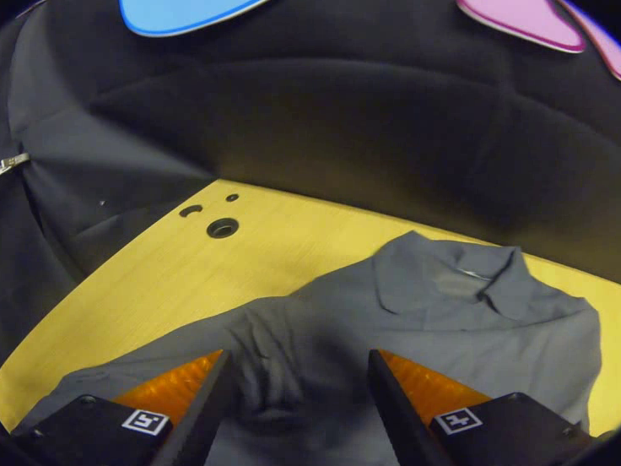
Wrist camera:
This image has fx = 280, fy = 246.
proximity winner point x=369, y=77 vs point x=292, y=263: Point x=369, y=77
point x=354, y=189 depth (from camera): 0.380 m
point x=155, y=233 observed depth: 0.421 m
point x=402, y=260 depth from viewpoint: 0.312 m
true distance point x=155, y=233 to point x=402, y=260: 0.399 m
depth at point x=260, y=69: 0.245 m
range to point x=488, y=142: 0.217 m
